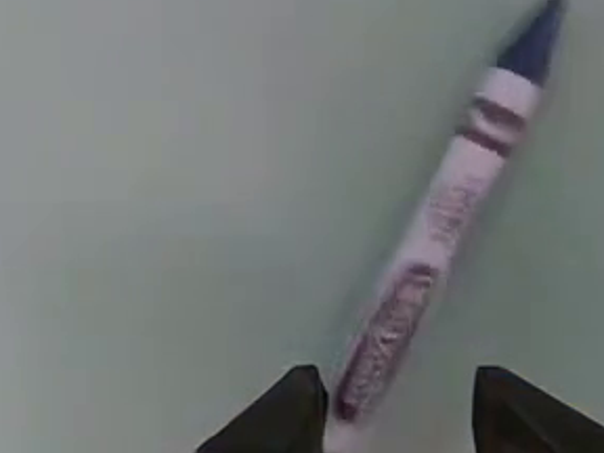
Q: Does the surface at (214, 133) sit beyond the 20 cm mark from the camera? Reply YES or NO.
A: NO.
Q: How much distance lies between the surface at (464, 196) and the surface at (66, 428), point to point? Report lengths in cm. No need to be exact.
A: 7 cm.
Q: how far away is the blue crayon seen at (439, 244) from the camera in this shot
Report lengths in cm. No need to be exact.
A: 10 cm.
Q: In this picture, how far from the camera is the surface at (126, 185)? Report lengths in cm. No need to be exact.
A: 11 cm.
